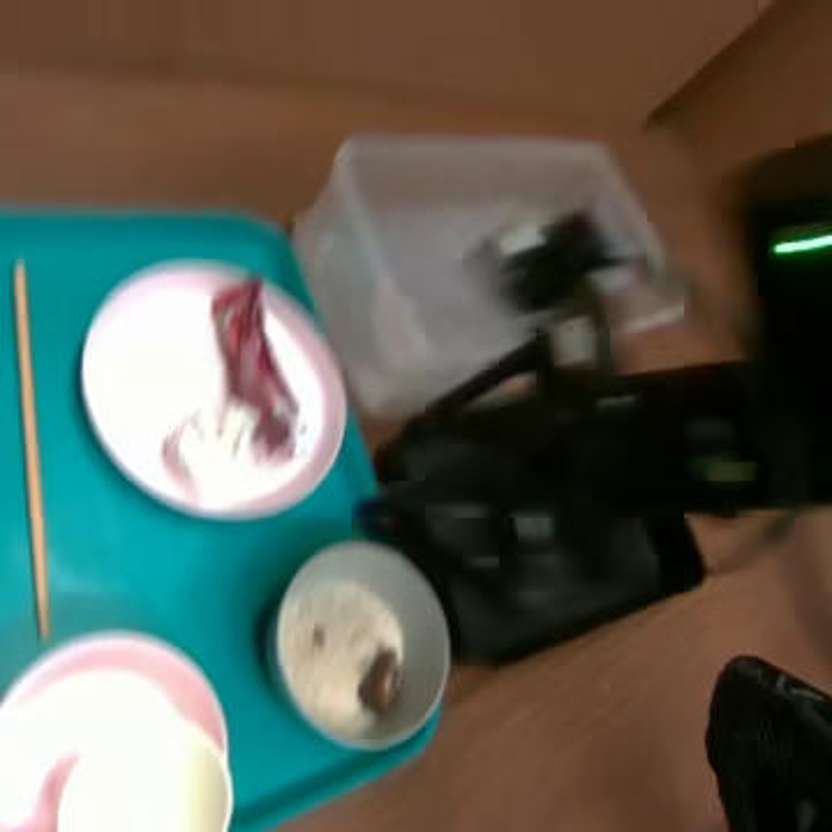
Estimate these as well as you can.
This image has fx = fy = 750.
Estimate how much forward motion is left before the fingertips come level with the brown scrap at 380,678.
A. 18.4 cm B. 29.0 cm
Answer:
B
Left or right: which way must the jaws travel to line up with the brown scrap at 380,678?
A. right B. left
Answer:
A
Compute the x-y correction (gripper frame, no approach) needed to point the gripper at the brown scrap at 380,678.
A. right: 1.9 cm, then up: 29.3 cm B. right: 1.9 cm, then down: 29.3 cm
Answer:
B
